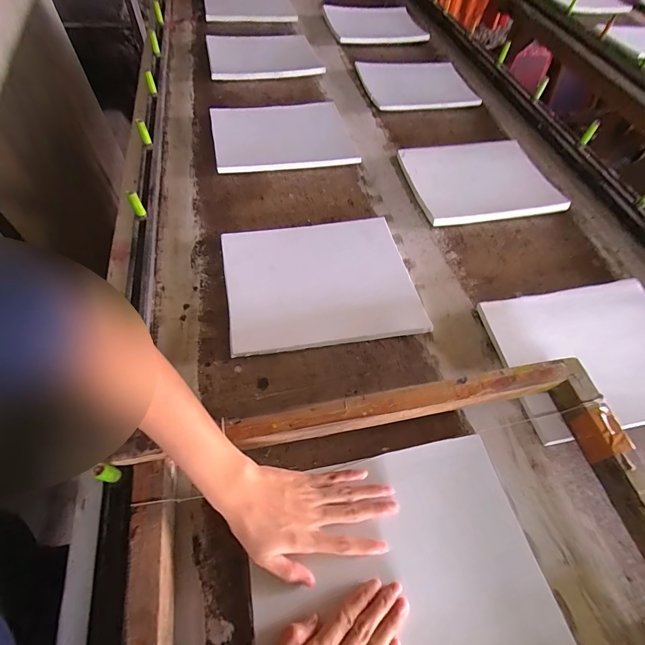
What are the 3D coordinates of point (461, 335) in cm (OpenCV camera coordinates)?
(19.6, 1.9, 50.0)

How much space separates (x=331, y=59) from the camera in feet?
3.348

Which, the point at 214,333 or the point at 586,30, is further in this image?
the point at 586,30

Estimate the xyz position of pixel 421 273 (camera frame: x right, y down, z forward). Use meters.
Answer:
(0.158, -0.078, 0.565)

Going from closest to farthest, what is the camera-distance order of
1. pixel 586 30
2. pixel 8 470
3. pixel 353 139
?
pixel 8 470 → pixel 353 139 → pixel 586 30

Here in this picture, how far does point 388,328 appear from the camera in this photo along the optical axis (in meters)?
0.479

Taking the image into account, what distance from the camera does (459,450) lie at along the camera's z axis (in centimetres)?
39.2

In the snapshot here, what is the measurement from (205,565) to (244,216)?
0.496 metres

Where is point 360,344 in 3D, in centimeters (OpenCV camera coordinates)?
(5.1, 3.0, 47.6)

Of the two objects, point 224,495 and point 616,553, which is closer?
point 224,495

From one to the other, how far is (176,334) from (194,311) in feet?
0.135

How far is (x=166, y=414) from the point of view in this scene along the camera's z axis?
297 millimetres

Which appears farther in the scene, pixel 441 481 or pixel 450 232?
pixel 450 232

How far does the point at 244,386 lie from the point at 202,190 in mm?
382

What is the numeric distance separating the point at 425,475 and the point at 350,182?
0.520 metres

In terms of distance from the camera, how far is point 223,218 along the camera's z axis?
0.603 m

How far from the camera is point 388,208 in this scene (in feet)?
2.116

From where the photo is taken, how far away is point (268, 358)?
0.460m

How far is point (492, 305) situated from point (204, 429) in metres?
0.421

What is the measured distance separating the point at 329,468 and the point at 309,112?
2.447 feet

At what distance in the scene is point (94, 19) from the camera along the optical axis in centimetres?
170.5

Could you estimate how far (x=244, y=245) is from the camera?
1.809 feet

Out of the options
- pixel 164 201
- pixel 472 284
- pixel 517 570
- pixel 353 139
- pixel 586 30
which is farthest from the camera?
pixel 586 30
